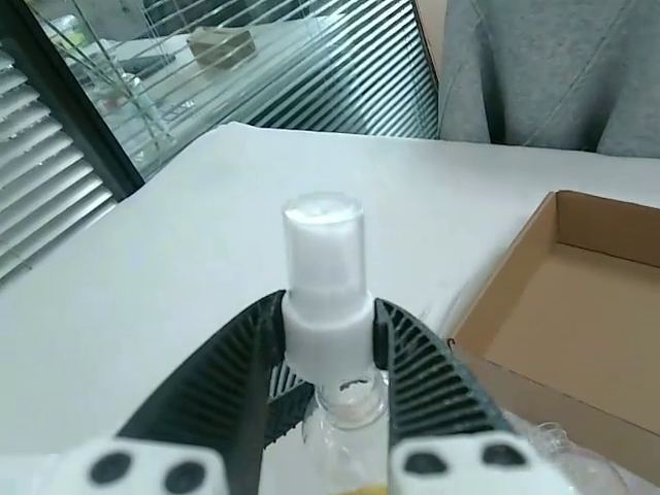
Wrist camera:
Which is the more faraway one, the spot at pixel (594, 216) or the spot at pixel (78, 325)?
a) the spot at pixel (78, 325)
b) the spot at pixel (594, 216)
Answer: a) the spot at pixel (78, 325)
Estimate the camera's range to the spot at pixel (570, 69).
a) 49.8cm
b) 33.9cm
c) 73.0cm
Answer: a) 49.8cm
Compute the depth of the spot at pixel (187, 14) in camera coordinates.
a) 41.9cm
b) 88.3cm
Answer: b) 88.3cm
